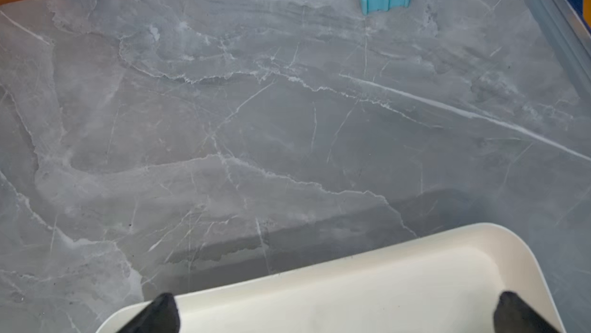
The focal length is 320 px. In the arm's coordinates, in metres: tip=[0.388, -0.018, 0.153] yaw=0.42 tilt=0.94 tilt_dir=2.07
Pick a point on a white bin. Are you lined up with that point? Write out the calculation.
White bin: at (334, 268)
Where the gripper would land if lowered vertically: (359, 305)
Offset right in the image: about -0.015 m
Offset up in the image: about 0.020 m
Image right, in the arm's axes = (cos(yaw), sin(yaw)) = (cos(0.42), sin(0.42)) = (0.913, 0.408)
Image up, in the arm's axes = (-sin(yaw), cos(yaw)) = (-0.408, 0.913)
Move = offset right * image right + offset up * image up = -0.015 * (0.913, 0.408) + 0.020 * (-0.408, 0.913) = (-0.022, 0.012) m
Target = tip + move = (0.388, -0.018) + (-0.022, 0.012) = (0.366, -0.006) m
Distance to move = sqrt((-0.022)^2 + 0.012^2) = 0.025 m
Lined up (within 0.02 m)? 0.025 >= 0.02, so no
